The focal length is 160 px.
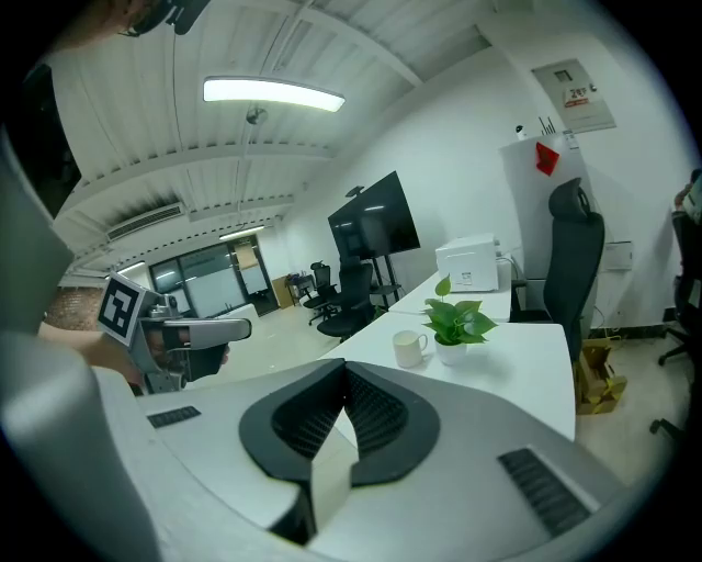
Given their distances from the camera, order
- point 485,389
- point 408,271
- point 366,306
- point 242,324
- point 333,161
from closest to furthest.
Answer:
point 242,324 < point 485,389 < point 366,306 < point 408,271 < point 333,161

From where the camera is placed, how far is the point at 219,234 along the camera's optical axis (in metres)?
3.886

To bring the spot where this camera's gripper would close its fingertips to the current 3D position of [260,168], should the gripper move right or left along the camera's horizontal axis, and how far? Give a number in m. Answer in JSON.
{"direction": "left", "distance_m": 1.383}

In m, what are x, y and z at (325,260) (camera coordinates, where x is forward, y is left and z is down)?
(3.289, 0.464, -0.350)

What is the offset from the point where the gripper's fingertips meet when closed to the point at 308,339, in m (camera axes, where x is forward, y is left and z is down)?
(2.356, 0.612, 0.915)

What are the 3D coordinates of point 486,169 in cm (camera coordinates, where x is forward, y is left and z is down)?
(98.2, -114.9, -90.2)

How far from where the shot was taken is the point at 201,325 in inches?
4.77

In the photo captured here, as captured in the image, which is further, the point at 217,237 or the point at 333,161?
the point at 217,237

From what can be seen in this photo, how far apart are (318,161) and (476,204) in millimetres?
2495

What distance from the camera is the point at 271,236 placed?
4.496m

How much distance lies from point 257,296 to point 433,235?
4578 mm

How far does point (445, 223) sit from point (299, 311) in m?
3.609

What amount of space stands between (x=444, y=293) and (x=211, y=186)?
3330 mm

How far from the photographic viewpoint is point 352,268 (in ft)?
6.048

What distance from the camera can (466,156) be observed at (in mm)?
1054

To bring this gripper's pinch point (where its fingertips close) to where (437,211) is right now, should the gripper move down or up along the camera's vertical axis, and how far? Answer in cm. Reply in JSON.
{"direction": "up", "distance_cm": 71.4}

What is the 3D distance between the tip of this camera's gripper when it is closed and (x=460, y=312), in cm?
37.6

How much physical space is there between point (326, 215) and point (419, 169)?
70.71 inches

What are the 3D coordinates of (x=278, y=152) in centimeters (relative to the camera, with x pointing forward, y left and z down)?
(176.3, 92.1, -165.7)

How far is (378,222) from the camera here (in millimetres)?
1499

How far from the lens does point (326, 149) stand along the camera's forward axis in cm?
217.2

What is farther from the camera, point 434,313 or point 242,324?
point 434,313

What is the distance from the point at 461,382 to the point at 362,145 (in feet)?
8.151

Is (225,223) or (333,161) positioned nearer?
(333,161)

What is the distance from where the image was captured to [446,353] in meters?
0.383

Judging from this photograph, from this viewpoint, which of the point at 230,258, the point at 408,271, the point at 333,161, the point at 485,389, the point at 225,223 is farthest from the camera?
the point at 230,258

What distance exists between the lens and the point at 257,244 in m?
4.374
